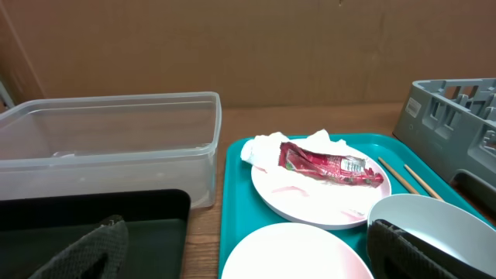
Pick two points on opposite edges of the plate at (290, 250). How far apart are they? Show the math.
True span ≈ 10.1 cm
Edges: (232, 250), (353, 250)
Span in pixels = 353 − 232 = 121 px
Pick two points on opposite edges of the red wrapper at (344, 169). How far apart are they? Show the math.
True span ≈ 13.9 cm
Edges: (279, 155), (383, 178)
Span in pixels = √((383 − 279)² + (178 − 155)²) = 107 px
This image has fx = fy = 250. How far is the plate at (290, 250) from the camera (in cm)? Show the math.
Depth = focal length × true span / span in pixels = 250 × 10.1 / 121 = 20.9 cm
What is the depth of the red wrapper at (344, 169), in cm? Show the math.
Depth = focal length × true span / span in pixels = 250 × 13.9 / 107 = 32.5 cm
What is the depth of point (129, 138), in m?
0.45
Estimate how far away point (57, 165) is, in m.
0.26
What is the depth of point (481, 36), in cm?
55.6
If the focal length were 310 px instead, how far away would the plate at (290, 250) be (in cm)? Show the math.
Depth = focal length × true span / span in pixels = 310 × 10.1 / 121 = 25.9 cm
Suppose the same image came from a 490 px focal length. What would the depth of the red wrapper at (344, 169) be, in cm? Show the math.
Depth = focal length × true span / span in pixels = 490 × 13.9 / 107 = 63.7 cm
